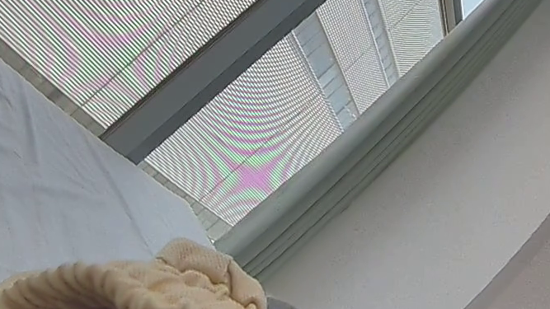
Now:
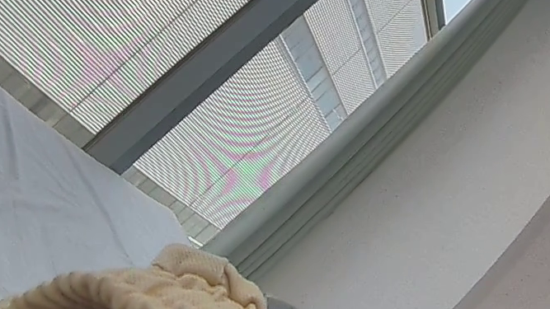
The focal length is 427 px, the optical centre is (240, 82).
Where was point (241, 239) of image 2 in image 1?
[253, 235]
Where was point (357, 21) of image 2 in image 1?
[369, 18]
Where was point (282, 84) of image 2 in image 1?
[293, 81]
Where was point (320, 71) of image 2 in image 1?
[331, 67]
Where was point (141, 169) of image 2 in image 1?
[152, 163]
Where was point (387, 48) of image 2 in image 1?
[400, 45]
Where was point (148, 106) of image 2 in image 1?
[162, 100]
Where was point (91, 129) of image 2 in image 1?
[103, 124]
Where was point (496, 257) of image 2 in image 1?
[510, 254]
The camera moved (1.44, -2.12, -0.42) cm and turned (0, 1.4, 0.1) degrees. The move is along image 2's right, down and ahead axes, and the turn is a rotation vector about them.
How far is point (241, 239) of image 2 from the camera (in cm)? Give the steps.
Match in image 1: (253, 235)
Lens distortion: too large to triangulate
Estimated depth: about 181.7 cm
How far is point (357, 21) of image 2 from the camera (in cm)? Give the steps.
Match in image 1: (369, 18)
Lens distortion: small
With the camera's turn undone = (369, 18) rotated by (0, -1.4, -0.1) degrees = (358, 18)
Parallax in y = 18 - 21 = -3 px, too small to triangulate
Estimated depth: about 184.3 cm
